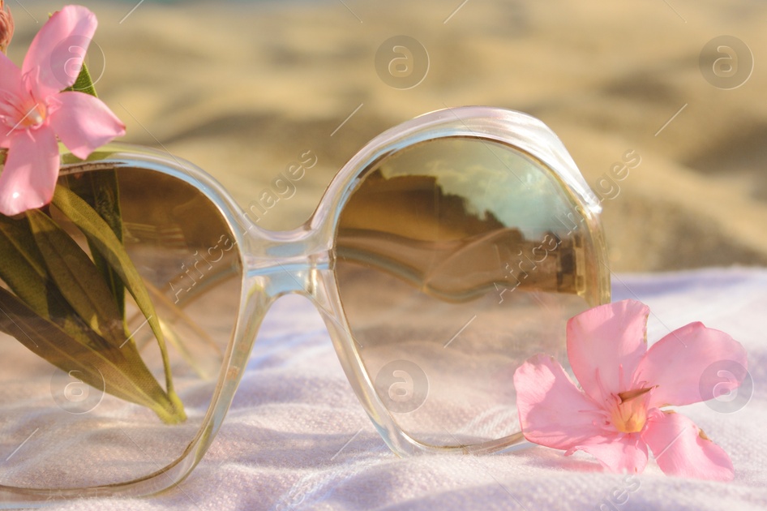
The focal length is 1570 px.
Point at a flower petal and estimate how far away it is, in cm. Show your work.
Location: (692, 366)
Edge pixels: (635, 380), (745, 353)
Span in the image = sqrt((745 - 635)^2 + (380 - 353)^2) = 113 px
True span: about 2.0 cm
Depth = focal length * true span / span in the image = 1570 * 2.0 / 113 = 27.8 cm
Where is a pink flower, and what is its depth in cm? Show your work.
Location: (629, 393)
Edge pixels: (516, 385), (733, 388)
Span in the image = sqrt((733 - 516)^2 + (388 - 385)^2) = 217 px
True span: about 3.9 cm
Depth = focal length * true span / span in the image = 1570 * 3.9 / 217 = 28.2 cm
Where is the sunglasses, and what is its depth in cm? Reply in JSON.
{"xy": [204, 289], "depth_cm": 30.1}
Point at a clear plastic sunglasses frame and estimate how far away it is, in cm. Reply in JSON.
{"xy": [261, 285], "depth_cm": 29.7}
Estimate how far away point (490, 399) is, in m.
0.307
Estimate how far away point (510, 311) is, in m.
0.305
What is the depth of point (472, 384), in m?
0.308
